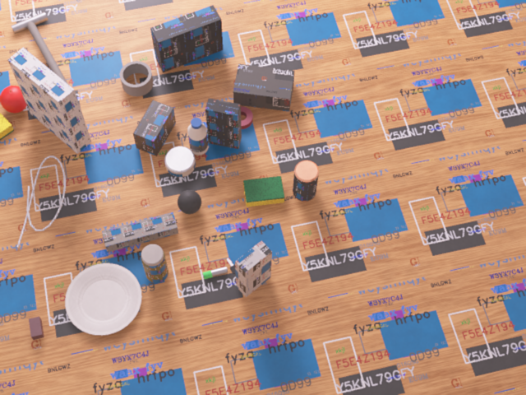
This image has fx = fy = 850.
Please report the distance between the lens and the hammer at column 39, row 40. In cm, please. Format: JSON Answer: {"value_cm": 257}
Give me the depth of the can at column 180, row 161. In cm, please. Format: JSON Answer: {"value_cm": 237}
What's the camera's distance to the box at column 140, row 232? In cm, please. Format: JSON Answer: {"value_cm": 226}
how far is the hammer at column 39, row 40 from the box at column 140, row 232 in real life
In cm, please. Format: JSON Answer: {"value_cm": 74}
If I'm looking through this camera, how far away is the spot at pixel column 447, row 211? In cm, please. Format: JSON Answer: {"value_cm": 235}
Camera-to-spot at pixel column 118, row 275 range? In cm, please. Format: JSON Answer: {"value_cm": 224}
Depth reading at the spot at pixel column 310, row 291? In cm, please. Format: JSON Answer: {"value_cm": 223}
